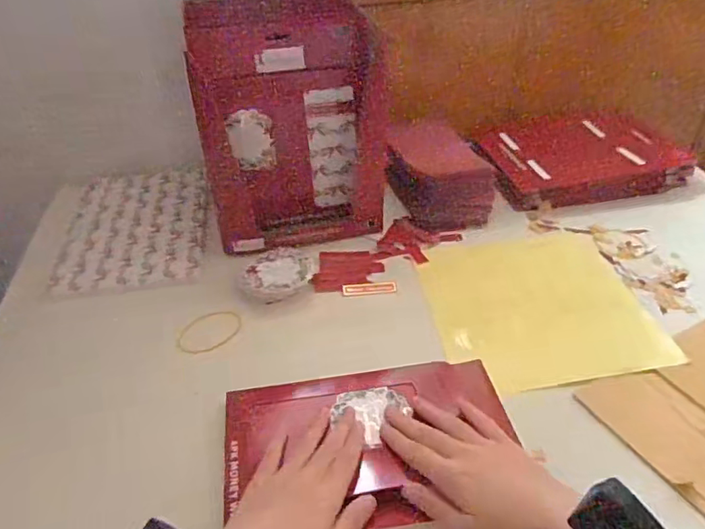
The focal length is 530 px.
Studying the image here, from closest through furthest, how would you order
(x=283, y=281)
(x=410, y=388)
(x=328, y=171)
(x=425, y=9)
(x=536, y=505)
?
(x=536, y=505), (x=410, y=388), (x=283, y=281), (x=328, y=171), (x=425, y=9)

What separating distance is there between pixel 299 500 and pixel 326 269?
0.29 m

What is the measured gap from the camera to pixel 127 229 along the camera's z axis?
2.288 feet

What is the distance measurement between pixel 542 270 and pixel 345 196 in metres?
0.25

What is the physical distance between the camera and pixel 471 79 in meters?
0.78

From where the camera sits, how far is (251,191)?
63.5cm

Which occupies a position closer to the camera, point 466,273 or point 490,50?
point 466,273

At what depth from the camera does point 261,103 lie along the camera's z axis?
0.61 metres

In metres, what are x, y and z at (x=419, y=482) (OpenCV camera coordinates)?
(0.049, 0.159, 0.388)

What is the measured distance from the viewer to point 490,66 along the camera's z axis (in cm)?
77.4

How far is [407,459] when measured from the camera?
0.40m

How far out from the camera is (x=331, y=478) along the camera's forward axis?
15.44 inches

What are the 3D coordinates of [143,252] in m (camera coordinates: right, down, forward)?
(-0.258, -0.015, 0.658)

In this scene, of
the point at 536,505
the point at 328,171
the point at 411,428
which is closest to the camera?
the point at 536,505

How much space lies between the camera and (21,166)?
27.13 inches

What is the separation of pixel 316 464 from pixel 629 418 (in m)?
0.26

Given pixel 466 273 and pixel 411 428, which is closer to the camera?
pixel 411 428

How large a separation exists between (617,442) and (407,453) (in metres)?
0.18

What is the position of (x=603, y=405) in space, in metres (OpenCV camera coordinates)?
(0.215, 0.121, 0.457)

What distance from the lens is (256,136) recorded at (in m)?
0.62

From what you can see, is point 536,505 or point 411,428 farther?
point 411,428

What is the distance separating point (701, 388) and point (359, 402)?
0.30 metres

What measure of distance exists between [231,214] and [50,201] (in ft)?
0.97
